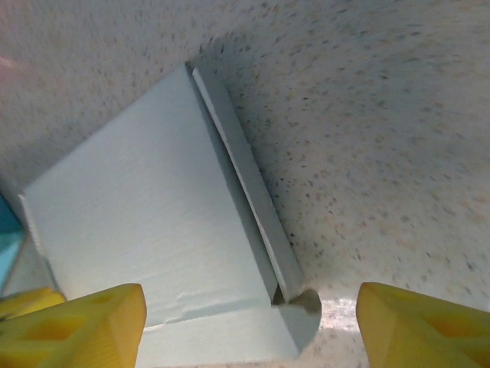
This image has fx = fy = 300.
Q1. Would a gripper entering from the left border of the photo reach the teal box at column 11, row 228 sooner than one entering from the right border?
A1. yes

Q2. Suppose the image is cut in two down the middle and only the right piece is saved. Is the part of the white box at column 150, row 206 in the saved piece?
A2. no

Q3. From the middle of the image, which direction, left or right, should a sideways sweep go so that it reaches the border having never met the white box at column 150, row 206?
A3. right

